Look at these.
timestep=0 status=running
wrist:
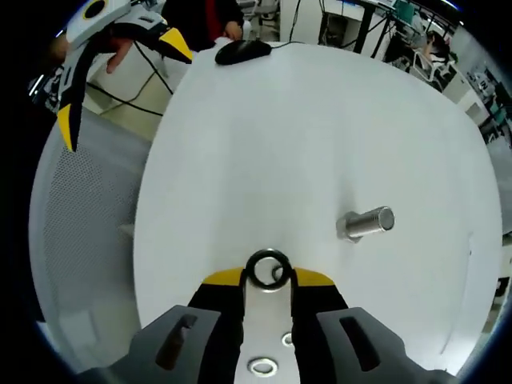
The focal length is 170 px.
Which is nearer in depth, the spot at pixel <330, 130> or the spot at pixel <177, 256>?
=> The spot at pixel <177, 256>.
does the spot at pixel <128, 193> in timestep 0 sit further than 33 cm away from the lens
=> No.
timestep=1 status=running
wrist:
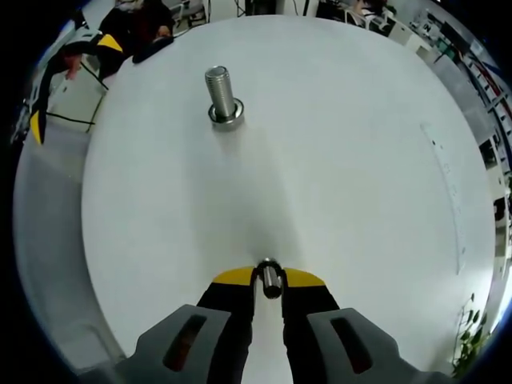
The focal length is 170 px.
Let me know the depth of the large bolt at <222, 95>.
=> 11.9 cm.
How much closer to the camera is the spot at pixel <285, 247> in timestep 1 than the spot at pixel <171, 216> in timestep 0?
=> 3.5 cm.
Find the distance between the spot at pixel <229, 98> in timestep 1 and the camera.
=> 12.6 cm.
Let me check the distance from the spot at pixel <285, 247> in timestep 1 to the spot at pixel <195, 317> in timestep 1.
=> 9.6 cm.
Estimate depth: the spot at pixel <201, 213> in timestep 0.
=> 17.0 cm.
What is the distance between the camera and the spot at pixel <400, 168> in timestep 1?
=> 15.4 cm.
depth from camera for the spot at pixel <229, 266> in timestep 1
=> 13.3 cm.
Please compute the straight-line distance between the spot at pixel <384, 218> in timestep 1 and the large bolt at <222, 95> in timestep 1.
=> 19.1 cm.
